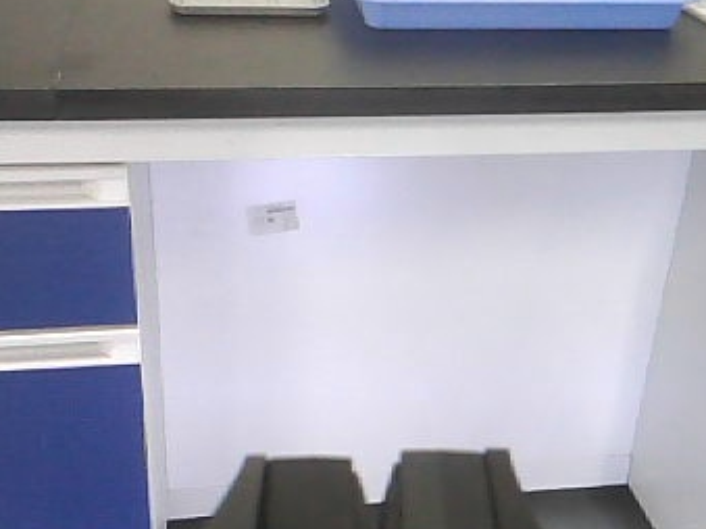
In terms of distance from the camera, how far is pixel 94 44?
2.719 ft

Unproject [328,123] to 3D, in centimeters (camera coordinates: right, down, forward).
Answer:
(-1.9, -10.7, 77.9)

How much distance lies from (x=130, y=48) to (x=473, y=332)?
66.7 centimetres

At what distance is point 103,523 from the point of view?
93.3 centimetres

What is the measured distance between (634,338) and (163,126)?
2.739ft

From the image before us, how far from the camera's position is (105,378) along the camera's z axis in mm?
866

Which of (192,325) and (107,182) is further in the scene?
(192,325)

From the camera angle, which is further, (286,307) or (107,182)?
(286,307)

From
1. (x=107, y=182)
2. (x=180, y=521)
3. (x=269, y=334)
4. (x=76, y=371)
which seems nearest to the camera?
(x=107, y=182)

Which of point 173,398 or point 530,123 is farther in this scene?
point 173,398

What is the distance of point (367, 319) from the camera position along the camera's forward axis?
4.268 feet

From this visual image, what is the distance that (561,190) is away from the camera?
126.0cm

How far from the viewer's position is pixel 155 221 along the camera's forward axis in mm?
1188

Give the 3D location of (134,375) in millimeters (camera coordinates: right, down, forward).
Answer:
(-185, 94, 870)

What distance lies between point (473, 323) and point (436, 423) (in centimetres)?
16.2

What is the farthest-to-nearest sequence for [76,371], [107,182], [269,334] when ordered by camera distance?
[269,334] → [76,371] → [107,182]

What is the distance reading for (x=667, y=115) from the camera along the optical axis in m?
0.817

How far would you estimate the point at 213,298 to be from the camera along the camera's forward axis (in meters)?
1.252

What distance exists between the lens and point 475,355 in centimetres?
135.3

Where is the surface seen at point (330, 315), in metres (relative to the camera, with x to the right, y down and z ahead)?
(-0.029, 0.065, 1.289)

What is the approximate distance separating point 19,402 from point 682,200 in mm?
835

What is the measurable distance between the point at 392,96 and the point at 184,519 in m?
0.819

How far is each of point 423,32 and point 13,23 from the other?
34.6cm
